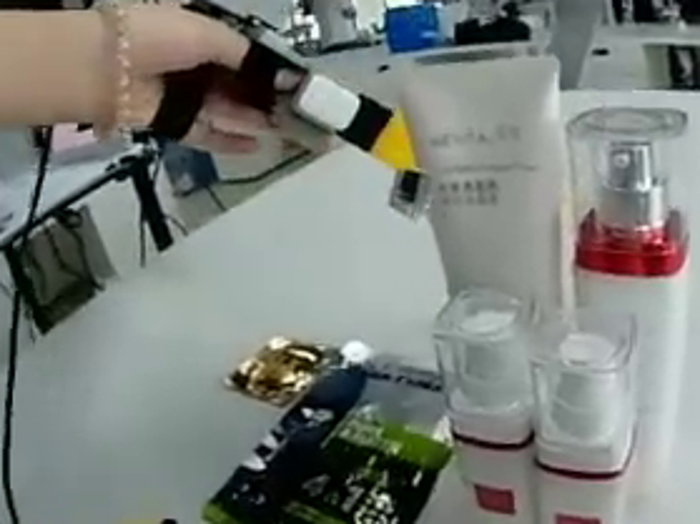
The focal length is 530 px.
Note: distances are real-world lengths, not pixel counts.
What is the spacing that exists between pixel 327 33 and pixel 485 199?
16.249 feet

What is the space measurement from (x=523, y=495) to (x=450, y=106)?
0.138 metres

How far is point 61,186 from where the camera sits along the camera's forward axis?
67.2 cm

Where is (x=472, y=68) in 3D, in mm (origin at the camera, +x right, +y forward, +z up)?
(40, 173, 68)

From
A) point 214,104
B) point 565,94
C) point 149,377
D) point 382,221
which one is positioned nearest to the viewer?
point 214,104

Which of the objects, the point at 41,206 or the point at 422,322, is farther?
the point at 41,206

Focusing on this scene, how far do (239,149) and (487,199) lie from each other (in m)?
0.182

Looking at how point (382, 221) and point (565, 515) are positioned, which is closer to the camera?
point (565, 515)

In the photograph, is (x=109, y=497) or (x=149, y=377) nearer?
(x=109, y=497)

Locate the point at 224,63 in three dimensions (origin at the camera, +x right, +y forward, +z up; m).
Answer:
(-0.071, 0.267, 0.105)

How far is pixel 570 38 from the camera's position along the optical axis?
6.451 ft

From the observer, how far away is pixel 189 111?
0.947ft

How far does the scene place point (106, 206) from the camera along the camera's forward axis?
2101 millimetres

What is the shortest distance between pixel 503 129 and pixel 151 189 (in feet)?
2.659

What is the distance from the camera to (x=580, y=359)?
12.5 centimetres

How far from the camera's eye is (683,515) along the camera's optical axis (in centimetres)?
17.9

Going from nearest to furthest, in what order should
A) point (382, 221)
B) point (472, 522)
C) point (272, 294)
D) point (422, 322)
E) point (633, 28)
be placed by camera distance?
1. point (472, 522)
2. point (422, 322)
3. point (272, 294)
4. point (382, 221)
5. point (633, 28)

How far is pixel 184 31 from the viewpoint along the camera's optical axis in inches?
9.58

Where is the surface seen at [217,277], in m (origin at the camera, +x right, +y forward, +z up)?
(-0.144, 0.562, -0.015)

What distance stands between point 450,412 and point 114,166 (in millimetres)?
650

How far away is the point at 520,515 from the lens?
0.545ft

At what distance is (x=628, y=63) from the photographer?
6.509 feet

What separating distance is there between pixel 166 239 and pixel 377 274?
1.933 ft
